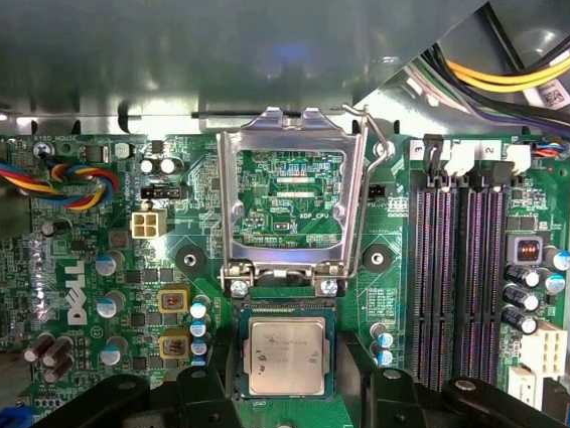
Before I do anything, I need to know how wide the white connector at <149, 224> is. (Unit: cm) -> 1.3 cm
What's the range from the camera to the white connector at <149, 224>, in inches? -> 5.8 in
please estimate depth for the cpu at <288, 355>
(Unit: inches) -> 6.2 in
